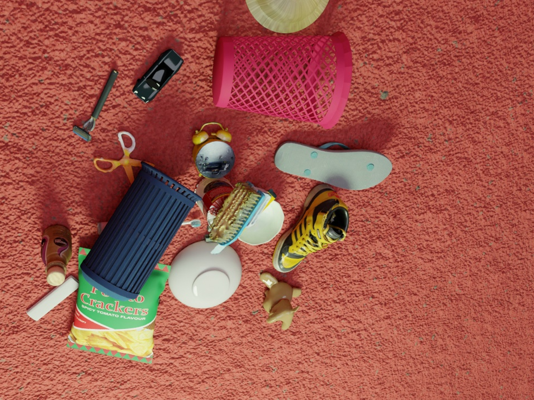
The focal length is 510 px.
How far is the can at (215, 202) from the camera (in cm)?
106.9
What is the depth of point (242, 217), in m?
1.082
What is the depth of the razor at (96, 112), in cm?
96.7
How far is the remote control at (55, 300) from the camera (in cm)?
111.6
